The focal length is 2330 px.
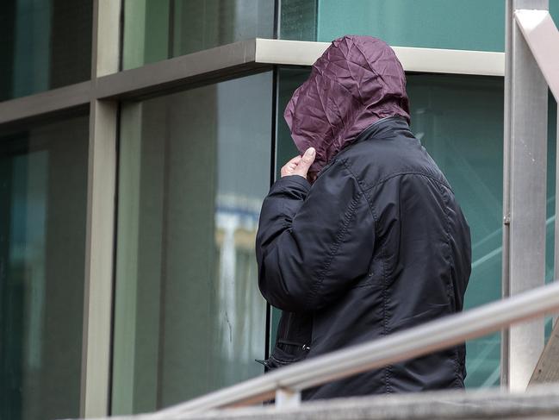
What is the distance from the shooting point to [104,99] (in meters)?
11.3

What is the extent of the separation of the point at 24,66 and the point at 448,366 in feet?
23.7

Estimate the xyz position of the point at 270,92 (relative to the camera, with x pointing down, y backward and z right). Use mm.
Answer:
(-476, -9469, -35)

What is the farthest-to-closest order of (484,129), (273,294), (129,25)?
(129,25), (484,129), (273,294)

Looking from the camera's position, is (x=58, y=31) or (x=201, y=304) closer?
(x=201, y=304)

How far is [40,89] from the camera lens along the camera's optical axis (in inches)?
496

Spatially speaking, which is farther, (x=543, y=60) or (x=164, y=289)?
(x=164, y=289)

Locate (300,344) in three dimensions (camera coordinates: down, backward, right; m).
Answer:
(0.36, -6.19, 0.05)

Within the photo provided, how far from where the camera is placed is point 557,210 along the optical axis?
21.6 ft

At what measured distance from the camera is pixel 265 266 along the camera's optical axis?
609 cm

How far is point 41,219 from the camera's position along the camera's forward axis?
41.4 feet

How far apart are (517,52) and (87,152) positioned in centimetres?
506

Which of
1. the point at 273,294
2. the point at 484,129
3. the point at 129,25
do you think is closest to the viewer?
the point at 273,294

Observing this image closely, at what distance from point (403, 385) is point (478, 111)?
343 centimetres

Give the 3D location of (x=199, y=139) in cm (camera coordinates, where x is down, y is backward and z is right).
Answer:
(-32, -1044, -36)

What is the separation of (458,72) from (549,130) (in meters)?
0.42

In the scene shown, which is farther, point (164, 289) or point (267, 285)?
point (164, 289)

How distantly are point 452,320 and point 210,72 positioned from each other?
22.6ft

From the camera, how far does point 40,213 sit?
12633 millimetres

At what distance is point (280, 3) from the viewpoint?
945 cm

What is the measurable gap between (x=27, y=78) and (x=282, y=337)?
22.2ft

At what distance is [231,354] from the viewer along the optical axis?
9992mm

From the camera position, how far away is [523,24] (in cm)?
692
